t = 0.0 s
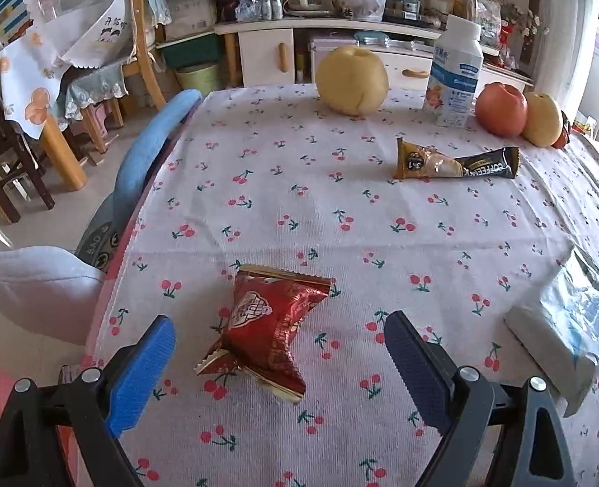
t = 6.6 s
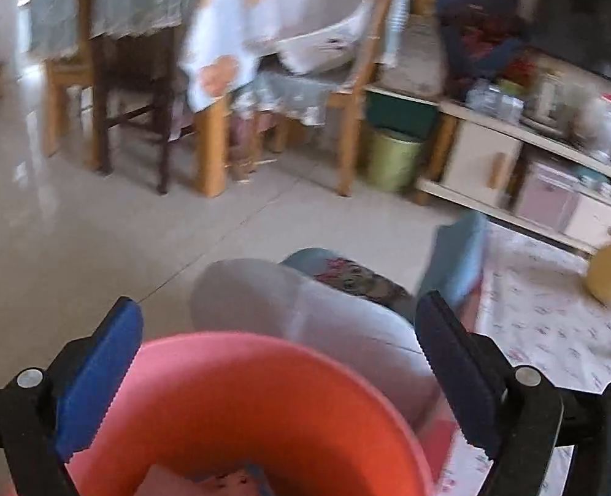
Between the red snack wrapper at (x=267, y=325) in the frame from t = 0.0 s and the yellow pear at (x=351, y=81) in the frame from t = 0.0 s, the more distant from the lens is the yellow pear.
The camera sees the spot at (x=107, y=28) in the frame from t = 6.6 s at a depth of 931 mm.
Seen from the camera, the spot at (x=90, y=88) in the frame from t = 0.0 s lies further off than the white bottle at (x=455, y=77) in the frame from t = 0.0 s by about 587 mm.
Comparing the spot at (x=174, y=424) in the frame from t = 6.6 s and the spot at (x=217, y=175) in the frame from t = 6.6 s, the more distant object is the spot at (x=217, y=175) in the frame from t = 6.6 s.
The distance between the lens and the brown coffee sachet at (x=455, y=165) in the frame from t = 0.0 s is 207 mm.
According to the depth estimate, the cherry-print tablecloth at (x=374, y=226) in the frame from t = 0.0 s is 182 mm from the camera.
